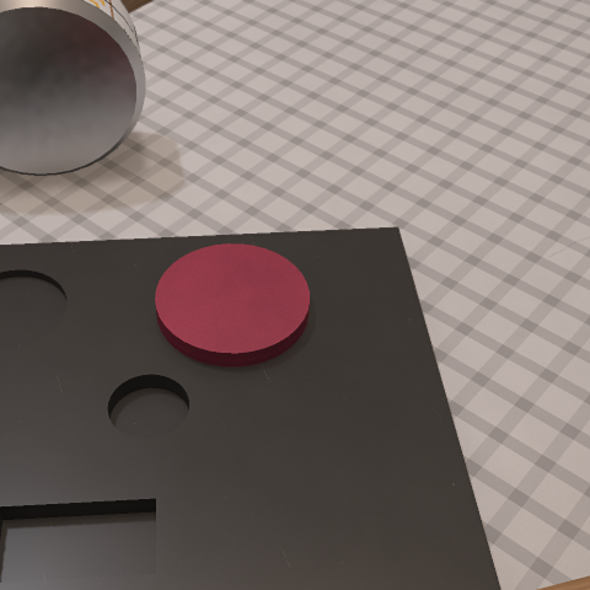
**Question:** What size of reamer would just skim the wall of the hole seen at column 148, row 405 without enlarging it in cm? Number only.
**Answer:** 2.7

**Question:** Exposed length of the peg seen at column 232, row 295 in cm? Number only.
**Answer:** 0.7

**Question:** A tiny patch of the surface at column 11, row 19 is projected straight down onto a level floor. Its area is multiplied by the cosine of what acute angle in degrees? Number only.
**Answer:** 90

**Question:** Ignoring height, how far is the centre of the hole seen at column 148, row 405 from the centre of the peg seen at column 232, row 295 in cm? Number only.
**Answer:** 5.2

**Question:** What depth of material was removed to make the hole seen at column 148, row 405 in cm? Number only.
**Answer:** 0.7

